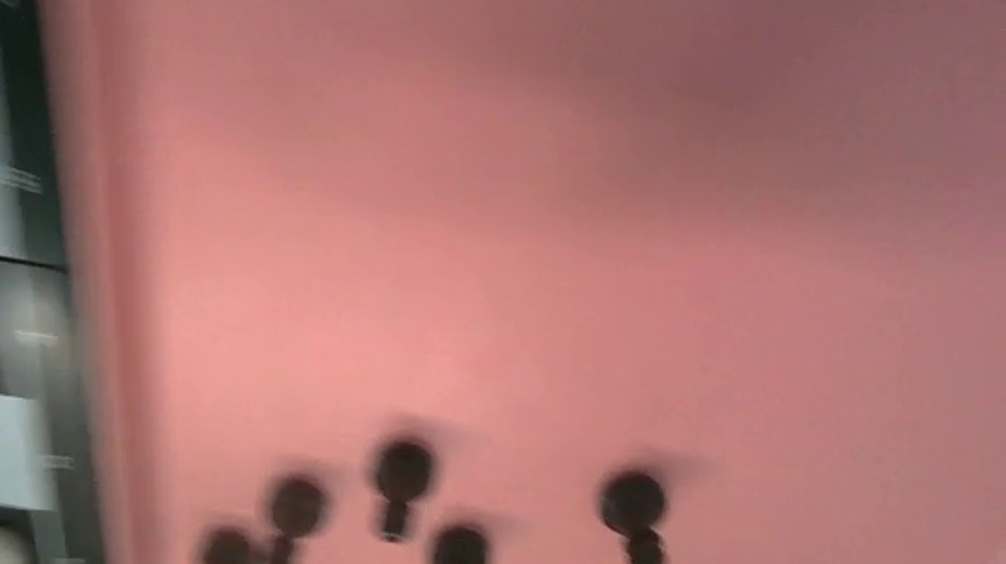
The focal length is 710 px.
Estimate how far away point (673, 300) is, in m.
0.145
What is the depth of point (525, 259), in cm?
14.3
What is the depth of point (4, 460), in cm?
16.1
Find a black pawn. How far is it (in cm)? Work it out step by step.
Location: (404, 469)
Endpoints: (374, 484), (422, 496)
Apparent size = sqrt((422 - 374)^2 + (496 - 484)^2) = 49 px
Real size: about 1.1 cm
Distance from the camera = focal length * real size / apparent size = 710 * 1.1 / 49 = 15.9 cm
